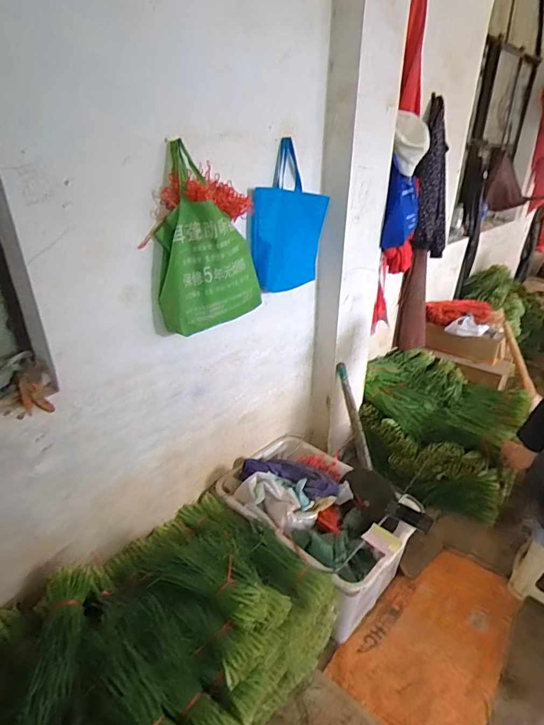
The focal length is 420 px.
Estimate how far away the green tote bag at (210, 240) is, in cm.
108.1
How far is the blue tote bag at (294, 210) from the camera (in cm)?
134.2
